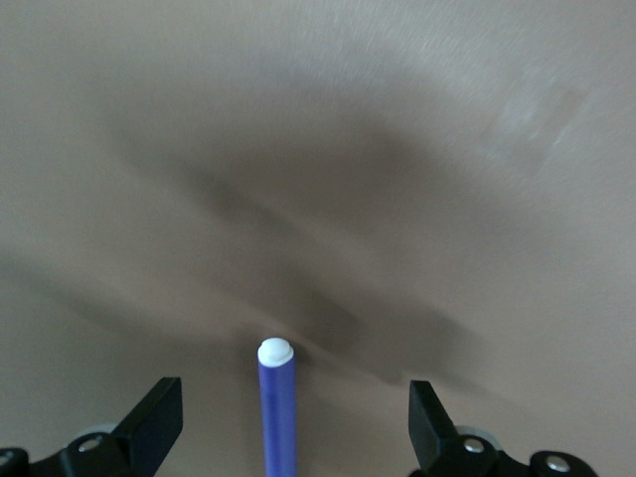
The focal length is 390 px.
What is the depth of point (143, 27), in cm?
12.8
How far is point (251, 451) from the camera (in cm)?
19.5
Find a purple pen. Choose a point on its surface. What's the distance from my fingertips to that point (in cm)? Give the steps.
Where the fingertips would meet: pixel (296, 388), depth ≈ 16.4 cm
Purple pen: pixel (276, 362), depth ≈ 16.1 cm
Ahead = object depth - fingertip depth = 16.1 - 16.4 = -0.3 cm
Right of the fingertips ≈ -0.8 cm
Down from the fingertips ≈ -1.2 cm
Straight-line distance = √(ahead² + right² + down²) = √((-0.3)² + (-0.8)² + (-1.2)²) = 1.5 cm
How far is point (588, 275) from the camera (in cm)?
14.4
